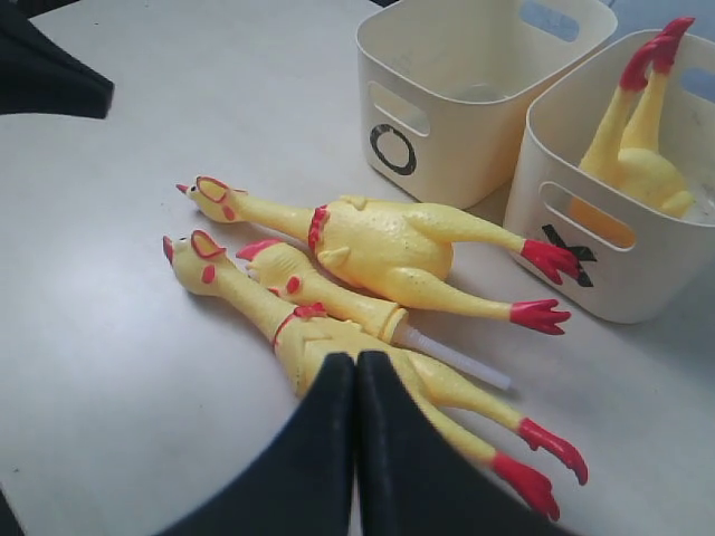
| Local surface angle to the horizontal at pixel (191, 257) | 41° |
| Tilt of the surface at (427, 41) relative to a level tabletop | 83° |
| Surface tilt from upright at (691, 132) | 2° |
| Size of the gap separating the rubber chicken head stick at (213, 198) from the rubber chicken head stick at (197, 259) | 0.047 metres |
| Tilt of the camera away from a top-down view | 38° |
